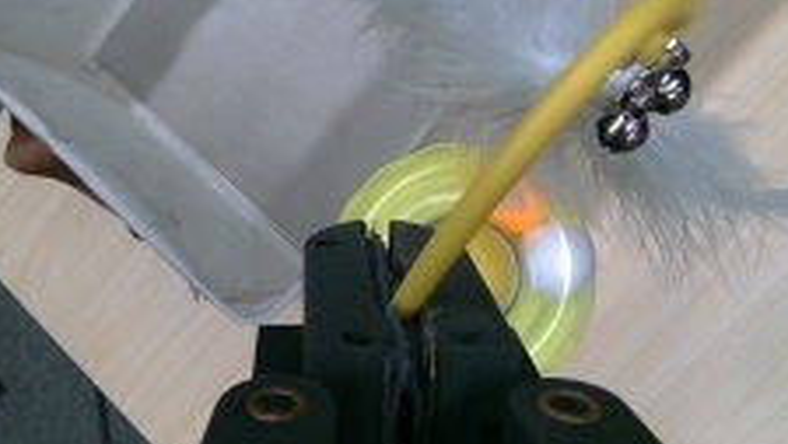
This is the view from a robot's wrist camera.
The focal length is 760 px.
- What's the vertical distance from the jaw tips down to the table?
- I'd estimate 408 mm.
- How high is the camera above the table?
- The camera is at 519 mm.
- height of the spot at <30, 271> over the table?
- Its height is 0 mm.
